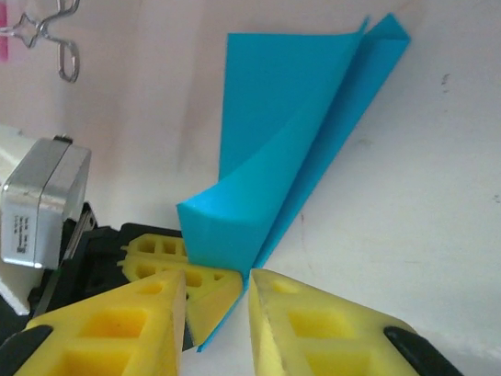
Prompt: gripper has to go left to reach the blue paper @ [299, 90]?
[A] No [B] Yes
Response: A

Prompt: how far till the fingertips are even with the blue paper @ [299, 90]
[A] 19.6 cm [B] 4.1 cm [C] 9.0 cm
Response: C

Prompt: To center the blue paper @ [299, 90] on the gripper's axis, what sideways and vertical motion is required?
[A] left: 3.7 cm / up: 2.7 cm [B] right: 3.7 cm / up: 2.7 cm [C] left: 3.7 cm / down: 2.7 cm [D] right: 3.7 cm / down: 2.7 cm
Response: B

